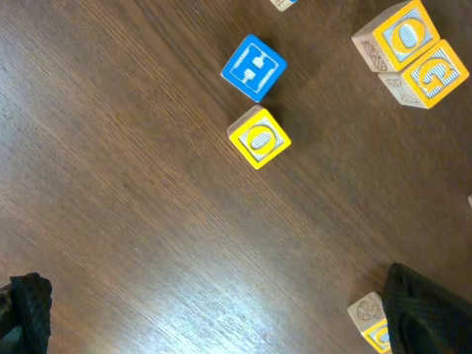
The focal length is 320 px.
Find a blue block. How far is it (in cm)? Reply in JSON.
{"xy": [256, 67], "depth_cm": 19.5}
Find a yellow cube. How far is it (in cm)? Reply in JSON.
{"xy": [260, 139], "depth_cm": 21.0}
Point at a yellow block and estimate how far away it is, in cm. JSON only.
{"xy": [406, 34], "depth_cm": 18.8}
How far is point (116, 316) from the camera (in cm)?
29.1
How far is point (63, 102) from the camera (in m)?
0.235
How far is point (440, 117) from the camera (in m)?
0.235
